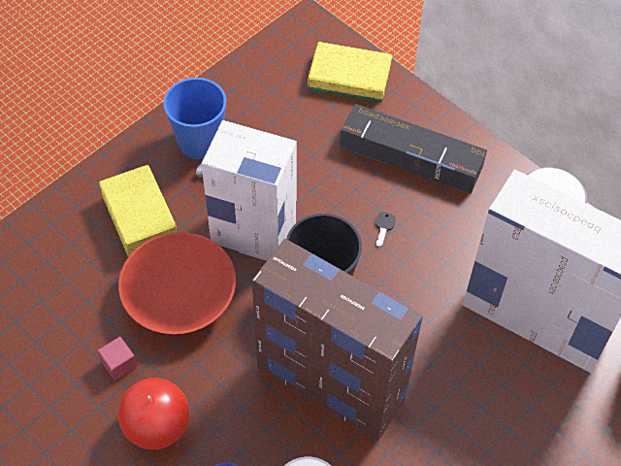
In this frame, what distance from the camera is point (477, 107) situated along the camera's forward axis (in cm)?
192.9

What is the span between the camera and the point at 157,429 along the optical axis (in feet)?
3.718

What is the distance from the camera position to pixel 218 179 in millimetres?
1194

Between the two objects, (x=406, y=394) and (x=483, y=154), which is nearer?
(x=406, y=394)

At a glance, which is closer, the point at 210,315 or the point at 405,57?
the point at 210,315

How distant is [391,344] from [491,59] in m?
0.907

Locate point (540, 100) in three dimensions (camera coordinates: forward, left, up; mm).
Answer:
(1788, -376, 216)

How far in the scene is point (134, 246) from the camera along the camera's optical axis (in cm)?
128.7

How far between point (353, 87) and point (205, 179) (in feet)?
1.014

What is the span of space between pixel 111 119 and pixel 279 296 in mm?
1266

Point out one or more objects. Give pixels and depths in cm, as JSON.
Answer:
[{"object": "box", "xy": [549, 270], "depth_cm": 112.9}, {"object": "bowl", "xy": [177, 282], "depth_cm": 128.8}]

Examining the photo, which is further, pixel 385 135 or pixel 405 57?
pixel 405 57

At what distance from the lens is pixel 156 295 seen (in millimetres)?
1278

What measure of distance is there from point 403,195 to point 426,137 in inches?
3.08

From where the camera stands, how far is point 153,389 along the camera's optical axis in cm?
114.7

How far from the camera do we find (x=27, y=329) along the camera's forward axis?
1.257 meters

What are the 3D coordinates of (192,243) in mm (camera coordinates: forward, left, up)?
(1292, 139, -12)

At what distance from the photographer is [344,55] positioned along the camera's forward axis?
144.8cm
